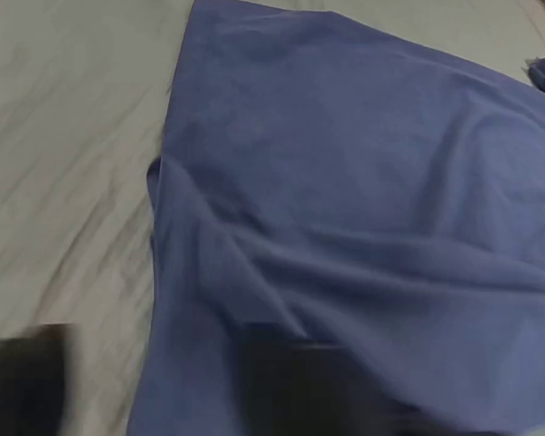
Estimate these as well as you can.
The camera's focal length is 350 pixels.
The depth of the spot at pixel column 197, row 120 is 21.5 cm.
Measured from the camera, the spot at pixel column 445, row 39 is 36.2 cm away.
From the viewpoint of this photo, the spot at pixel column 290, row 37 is 27.8 cm away.
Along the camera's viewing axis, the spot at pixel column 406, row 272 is 20.8 cm out.
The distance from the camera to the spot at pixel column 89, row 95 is 20.2 cm.
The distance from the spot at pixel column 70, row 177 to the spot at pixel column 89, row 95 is 6.6 cm.
